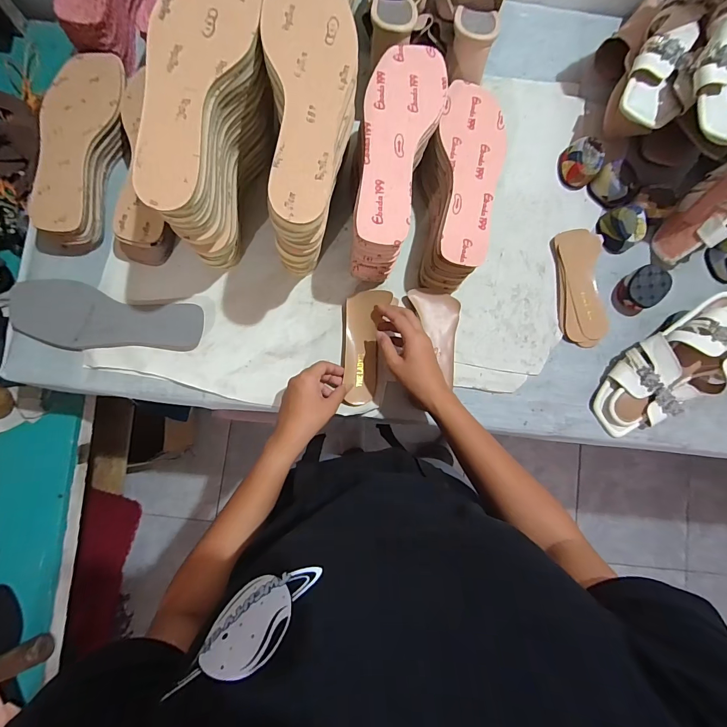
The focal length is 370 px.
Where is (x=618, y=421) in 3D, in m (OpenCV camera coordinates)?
(0.353, 0.081, 0.508)

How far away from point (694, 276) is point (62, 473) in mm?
1057

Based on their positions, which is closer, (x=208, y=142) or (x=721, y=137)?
(x=208, y=142)

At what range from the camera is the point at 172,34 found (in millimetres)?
316

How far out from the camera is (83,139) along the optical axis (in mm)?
460

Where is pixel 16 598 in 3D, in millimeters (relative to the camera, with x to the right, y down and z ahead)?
(-554, 375, 583)

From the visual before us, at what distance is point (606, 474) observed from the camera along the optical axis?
1.253 m

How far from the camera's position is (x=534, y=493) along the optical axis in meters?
0.366

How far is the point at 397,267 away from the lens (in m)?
0.529

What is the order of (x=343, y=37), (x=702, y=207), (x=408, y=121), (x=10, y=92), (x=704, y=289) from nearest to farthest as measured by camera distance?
(x=343, y=37), (x=408, y=121), (x=702, y=207), (x=704, y=289), (x=10, y=92)

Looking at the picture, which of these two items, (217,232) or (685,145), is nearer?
(217,232)

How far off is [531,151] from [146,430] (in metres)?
1.122

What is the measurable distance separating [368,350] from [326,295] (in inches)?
3.93

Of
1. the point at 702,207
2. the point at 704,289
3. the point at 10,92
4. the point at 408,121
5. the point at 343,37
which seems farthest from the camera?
the point at 10,92

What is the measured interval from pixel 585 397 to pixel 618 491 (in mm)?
981

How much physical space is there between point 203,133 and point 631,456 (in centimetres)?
158.2

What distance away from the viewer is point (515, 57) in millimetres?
566

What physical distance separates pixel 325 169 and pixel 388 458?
0.984ft

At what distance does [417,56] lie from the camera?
409mm

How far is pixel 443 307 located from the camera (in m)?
0.508

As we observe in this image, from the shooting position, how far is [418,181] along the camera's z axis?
53.3 cm

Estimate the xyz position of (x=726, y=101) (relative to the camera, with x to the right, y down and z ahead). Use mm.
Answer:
(422, -305, 425)

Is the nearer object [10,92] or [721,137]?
[721,137]
